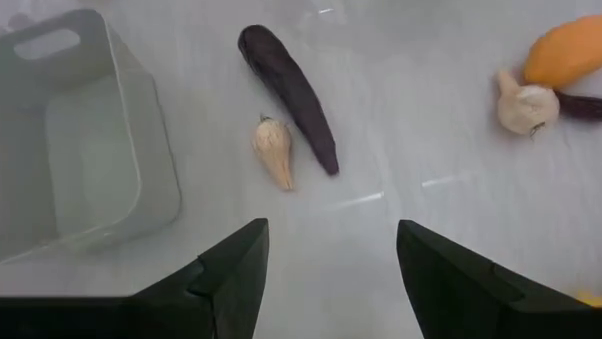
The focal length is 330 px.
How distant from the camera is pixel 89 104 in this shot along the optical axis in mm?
351

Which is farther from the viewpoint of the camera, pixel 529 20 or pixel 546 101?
pixel 529 20

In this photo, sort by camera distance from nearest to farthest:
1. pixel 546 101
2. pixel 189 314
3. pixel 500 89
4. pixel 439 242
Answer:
pixel 189 314
pixel 439 242
pixel 546 101
pixel 500 89

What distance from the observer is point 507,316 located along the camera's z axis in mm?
56

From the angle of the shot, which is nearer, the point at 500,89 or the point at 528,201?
the point at 528,201

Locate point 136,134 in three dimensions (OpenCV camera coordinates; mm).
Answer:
(-130, -28, 257)

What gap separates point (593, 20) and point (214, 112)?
34.2cm

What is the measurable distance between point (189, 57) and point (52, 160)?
17.9 cm

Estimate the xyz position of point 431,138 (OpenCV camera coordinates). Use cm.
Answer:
(12.1, -2.9, 29.8)

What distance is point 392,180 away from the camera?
293mm

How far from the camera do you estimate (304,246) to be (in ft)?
0.95

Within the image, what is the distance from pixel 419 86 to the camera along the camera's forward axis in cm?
31.3

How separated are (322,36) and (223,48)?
0.11m

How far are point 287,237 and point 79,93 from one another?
0.907 feet

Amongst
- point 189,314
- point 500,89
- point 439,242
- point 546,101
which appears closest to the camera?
point 189,314

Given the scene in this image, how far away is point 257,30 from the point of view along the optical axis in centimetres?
30.9

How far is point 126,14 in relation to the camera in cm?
38.4

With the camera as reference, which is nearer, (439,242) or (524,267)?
(439,242)

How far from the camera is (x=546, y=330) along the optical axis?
0.05 meters

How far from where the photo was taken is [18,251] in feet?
0.87

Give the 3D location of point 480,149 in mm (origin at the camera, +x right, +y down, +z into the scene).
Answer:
(162, -18, 290)

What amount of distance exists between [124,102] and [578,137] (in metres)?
0.39

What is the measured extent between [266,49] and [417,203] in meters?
0.20
